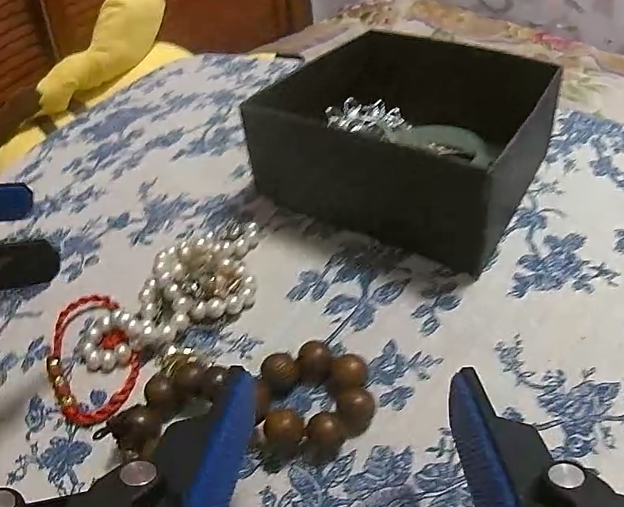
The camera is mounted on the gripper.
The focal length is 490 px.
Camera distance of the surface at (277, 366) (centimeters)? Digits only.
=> 17.0
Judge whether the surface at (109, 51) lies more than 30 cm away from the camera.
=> Yes.
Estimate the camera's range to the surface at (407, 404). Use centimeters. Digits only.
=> 16.5
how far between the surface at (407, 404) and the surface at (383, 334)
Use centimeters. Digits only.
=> 3.3
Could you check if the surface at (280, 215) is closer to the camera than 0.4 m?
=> Yes.
